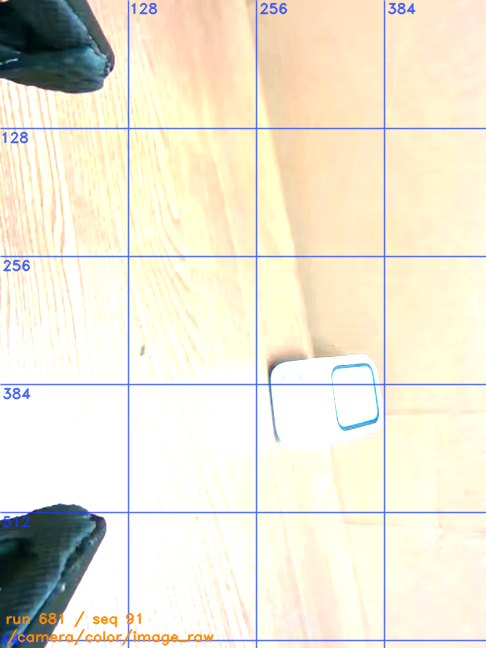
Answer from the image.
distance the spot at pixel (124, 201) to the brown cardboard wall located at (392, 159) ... 394 mm.
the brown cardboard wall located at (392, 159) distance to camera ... 578 mm.
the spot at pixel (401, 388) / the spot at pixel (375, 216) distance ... 233 mm.
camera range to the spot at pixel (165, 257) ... 385 mm.
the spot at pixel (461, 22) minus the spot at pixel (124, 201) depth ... 177 mm.
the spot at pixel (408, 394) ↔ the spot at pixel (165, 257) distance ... 375 mm.
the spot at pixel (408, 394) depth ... 578 mm.
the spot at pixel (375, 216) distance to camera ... 592 mm.
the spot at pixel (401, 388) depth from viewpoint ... 582 mm.
